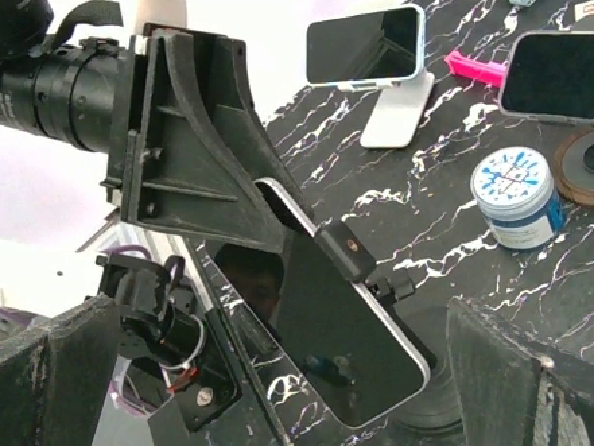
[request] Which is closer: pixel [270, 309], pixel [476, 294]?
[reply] pixel [270, 309]
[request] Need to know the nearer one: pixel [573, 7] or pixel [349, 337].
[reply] pixel [349, 337]
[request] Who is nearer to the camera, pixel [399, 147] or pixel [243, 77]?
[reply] pixel [243, 77]
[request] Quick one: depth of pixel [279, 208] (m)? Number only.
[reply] 0.327
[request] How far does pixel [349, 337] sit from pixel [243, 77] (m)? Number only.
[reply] 0.165
